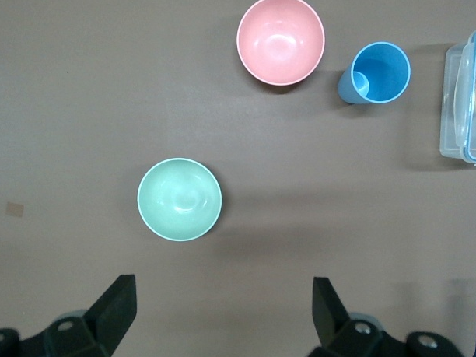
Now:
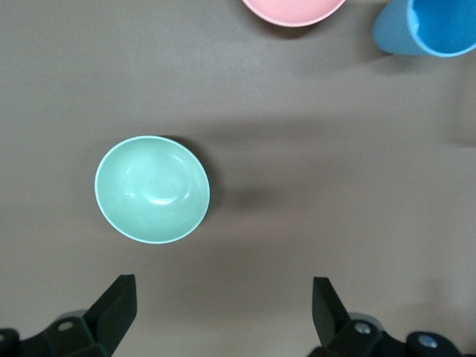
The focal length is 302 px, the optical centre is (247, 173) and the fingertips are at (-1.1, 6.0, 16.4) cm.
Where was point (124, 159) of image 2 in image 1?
[160, 176]
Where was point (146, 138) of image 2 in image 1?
[177, 159]
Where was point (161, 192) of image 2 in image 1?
[184, 203]
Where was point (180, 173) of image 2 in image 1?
[199, 189]
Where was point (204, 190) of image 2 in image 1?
[217, 200]
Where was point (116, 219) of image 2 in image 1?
[151, 222]
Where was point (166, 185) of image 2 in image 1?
[189, 197]
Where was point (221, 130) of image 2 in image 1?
[231, 157]
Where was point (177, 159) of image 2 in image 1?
[198, 178]
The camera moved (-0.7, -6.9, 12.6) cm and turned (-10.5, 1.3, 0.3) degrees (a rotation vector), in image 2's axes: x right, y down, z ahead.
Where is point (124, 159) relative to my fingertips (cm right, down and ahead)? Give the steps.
Match in image 1: (160, 176)
Lens distortion: small
Corrected for the turn = (160, 176) rotated by (10.5, -1.3, -0.3) degrees = (151, 120)
Disparity in y = 120 − 159 = -39 px
Pixels from centre = 120 − 173 = -53 px
Depth = (focal length × move down − pixels from centre × move ahead) / disparity = (302 × (-6.9) − (-53) × 12.6) / (-39) = (-2083.8 − (-667.8)) / (-39) = -1416 / (-39) = 36.3 cm
Right of the camera = (x − centre x) × depth / focal length = (124 − 247) × 36.3 / 302 = -14.8 cm
Down from the camera = (y − centre y) × depth / focal length = (159 − 173) × 36.3 / 302 = -1.7 cm
From the fingertips = (right, down, depth) − fingertips = (-14.8, -1.7, 36.3) − (-1.1, 6.0, 16.4) = (-13.7, -7.7, 19.9) cm
Would the fingertips close on that exact spot? no
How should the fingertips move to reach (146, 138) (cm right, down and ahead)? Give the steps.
Match in image 1: (177, 159)
Lens distortion: small
Corrected for the turn = (177, 159) rotated by (10.5, -1.3, -0.3) degrees = (168, 103)
Disparity in y = 103 − 138 = -35 px
Pixels from centre = 103 − 173 = -70 px
Depth = (focal length × move down − pixels from centre × move ahead) / disparity = (302 × (-6.9) − (-70) × 12.6) / (-35) = (-2083.8 − (-882)) / (-35) = -1201.8 / (-35) = 34.3 cm
Right of the camera = (x − centre x) × depth / focal length = (146 − 247) × 34.3 / 302 = -11.5 cm
Down from the camera = (y − centre y) × depth / focal length = (138 − 173) × 34.3 / 302 = -4.0 cm
From the fingertips = (right, down, depth) − fingertips = (-11.5, -4.0, 34.3) − (-1.1, 6.0, 16.4) = (-10.4, -10.0, 17.9) cm
Would the fingertips close on that exact spot? no
